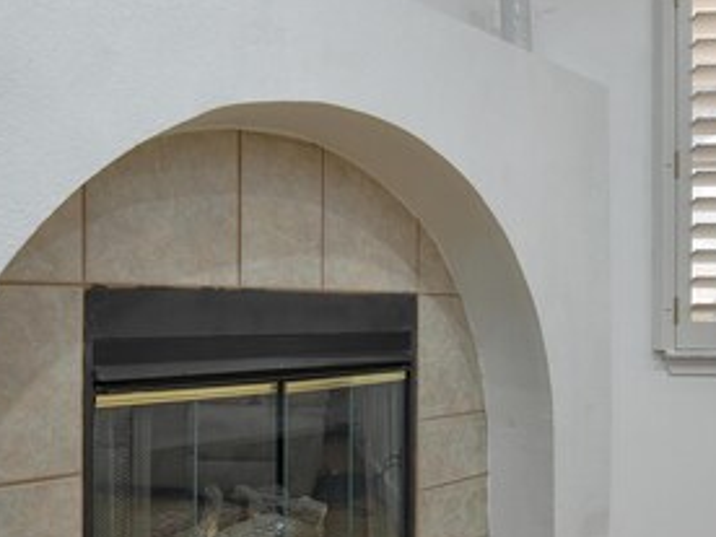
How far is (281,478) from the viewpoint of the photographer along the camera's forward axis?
1.40m

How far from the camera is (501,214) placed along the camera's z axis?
1620 millimetres

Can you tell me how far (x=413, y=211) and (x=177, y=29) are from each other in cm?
75

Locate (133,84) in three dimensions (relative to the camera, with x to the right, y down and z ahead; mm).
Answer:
(-279, -225, 965)

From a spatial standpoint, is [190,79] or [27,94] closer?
[27,94]

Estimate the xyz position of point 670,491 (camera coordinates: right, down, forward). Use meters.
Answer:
(0.76, 0.55, 1.97)

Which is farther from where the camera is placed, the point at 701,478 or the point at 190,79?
the point at 701,478

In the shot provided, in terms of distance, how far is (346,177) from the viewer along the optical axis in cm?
152

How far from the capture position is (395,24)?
4.52 feet

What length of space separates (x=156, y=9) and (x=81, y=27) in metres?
0.12

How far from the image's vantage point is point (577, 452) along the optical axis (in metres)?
1.82

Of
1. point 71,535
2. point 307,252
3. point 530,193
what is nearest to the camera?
point 71,535

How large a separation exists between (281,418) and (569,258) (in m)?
0.80

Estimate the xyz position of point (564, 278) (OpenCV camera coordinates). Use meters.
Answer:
(0.46, 0.03, 1.80)

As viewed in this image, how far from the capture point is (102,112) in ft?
3.05

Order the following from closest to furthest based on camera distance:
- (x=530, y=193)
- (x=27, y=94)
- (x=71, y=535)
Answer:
(x=27, y=94) → (x=71, y=535) → (x=530, y=193)

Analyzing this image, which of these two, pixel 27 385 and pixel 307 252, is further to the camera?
pixel 307 252

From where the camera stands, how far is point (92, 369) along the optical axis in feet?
3.53

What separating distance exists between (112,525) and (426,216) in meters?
0.89

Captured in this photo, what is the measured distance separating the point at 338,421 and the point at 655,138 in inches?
43.7

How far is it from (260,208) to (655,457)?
1.24 meters

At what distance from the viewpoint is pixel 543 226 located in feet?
5.71

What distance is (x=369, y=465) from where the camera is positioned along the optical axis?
5.15 feet
